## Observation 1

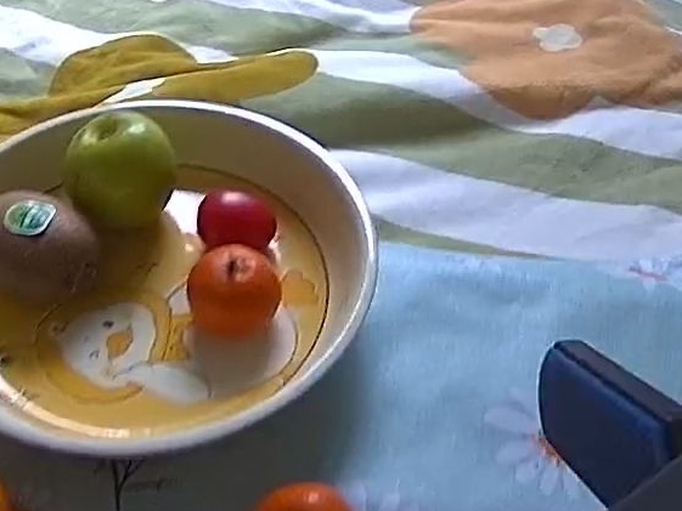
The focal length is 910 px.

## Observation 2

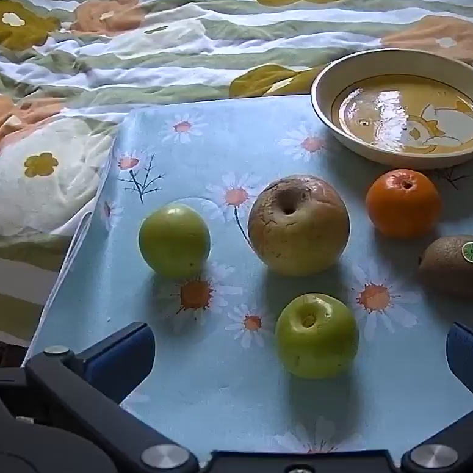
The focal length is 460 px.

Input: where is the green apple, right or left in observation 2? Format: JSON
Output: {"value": "right"}
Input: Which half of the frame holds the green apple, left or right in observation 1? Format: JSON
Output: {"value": "left"}
